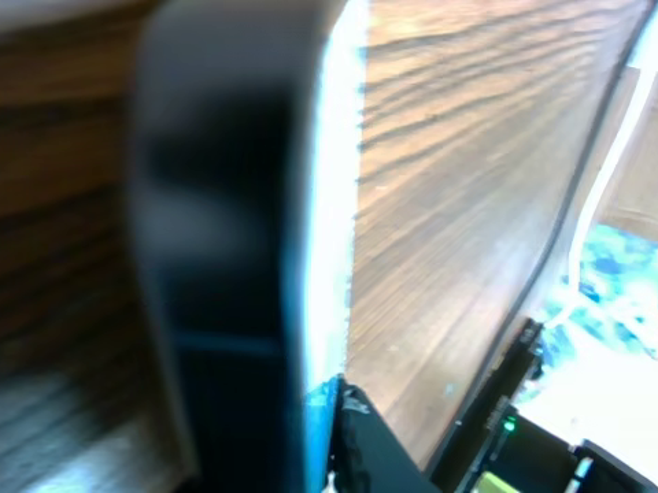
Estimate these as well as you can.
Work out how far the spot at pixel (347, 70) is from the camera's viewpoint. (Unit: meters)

0.09

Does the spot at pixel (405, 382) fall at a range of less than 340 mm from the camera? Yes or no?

yes

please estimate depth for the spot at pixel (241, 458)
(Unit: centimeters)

7

